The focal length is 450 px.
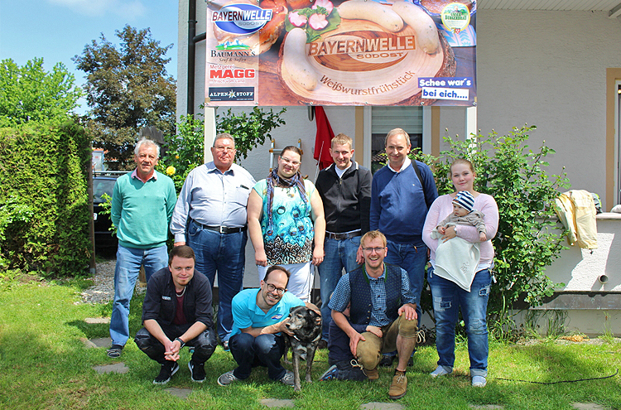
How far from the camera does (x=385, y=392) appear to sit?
3.08 m

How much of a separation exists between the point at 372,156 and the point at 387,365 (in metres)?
3.50

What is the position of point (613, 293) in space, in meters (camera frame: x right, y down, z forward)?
(3.02, 0.88, 4.48)

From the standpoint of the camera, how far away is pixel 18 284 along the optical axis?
20.8 feet

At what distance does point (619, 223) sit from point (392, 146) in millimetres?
2695

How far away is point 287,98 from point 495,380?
301cm

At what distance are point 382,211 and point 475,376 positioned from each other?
1386mm

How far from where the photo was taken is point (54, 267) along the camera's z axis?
6926mm

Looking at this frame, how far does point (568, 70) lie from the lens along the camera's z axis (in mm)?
6273

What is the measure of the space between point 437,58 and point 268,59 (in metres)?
1.63

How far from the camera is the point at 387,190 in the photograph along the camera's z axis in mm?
3609

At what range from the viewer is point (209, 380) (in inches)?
128

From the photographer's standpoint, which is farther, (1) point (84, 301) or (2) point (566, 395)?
(1) point (84, 301)

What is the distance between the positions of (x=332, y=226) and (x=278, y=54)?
72.3 inches

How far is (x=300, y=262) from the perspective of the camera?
11.8 feet

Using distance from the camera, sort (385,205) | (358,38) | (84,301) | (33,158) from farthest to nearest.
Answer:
(33,158) > (84,301) > (358,38) > (385,205)

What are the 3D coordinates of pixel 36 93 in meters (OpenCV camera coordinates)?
(-6.40, -2.61, 10.52)

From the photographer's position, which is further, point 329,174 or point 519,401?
point 329,174

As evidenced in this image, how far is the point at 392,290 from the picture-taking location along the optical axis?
3.34 metres

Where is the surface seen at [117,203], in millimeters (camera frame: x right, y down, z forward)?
(-1701, -15, 3967)

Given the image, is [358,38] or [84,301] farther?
[84,301]

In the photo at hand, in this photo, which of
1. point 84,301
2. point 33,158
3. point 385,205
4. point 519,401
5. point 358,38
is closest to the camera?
point 519,401

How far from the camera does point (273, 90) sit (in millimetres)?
4391
